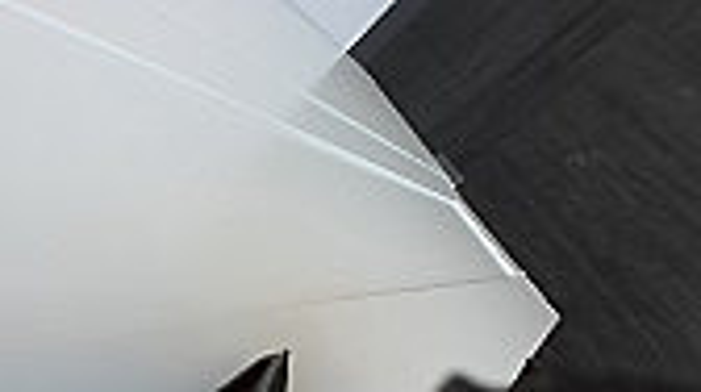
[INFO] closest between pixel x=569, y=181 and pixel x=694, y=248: Pixel x=694, y=248
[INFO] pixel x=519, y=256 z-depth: 34.6 inches
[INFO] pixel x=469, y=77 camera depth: 40.2 inches
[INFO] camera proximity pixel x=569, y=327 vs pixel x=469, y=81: Pixel x=569, y=327
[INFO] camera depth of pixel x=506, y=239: 35.5 inches
